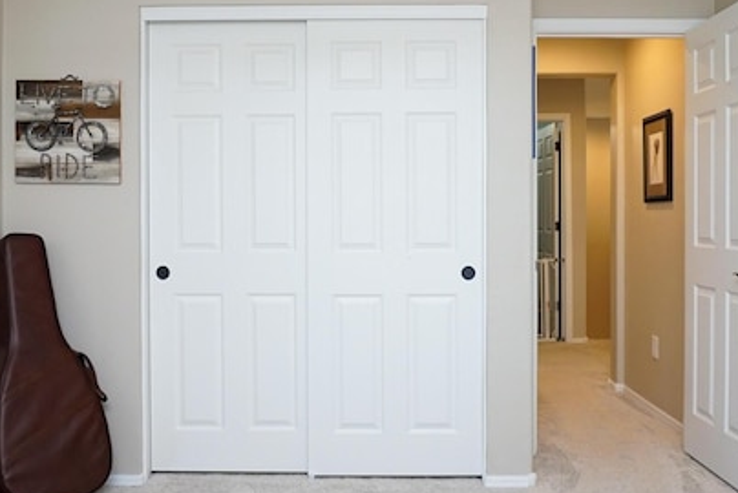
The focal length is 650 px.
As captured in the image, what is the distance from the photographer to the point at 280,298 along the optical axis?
2965 mm

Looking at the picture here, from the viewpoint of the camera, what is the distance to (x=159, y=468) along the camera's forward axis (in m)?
3.00

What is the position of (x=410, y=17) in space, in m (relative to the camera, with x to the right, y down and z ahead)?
(0.18, -1.01, 2.83)

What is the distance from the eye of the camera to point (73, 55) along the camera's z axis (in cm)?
288

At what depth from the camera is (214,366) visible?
2.98 meters

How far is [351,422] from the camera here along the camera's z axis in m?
2.95

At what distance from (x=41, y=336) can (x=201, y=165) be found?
98 cm

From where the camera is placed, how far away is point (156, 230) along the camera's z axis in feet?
9.68

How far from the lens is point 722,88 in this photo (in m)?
2.79

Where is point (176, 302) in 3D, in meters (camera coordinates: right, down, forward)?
(-0.88, 0.25, 2.97)

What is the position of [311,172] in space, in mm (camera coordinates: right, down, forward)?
(-257, -332, 2895)

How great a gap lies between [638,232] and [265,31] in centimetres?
265

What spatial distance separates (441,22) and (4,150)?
6.60 feet

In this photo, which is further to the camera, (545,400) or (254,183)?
(545,400)

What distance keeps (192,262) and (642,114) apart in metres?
2.93

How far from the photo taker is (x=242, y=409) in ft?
9.80

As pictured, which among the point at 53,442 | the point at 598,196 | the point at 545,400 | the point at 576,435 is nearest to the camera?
the point at 53,442

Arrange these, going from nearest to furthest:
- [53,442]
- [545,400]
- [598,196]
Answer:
1. [53,442]
2. [545,400]
3. [598,196]

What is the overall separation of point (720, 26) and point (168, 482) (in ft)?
10.4

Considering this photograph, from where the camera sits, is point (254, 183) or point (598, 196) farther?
point (598, 196)

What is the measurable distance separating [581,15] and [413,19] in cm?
92

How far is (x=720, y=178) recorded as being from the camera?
2.81 m

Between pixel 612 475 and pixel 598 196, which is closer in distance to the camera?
pixel 612 475
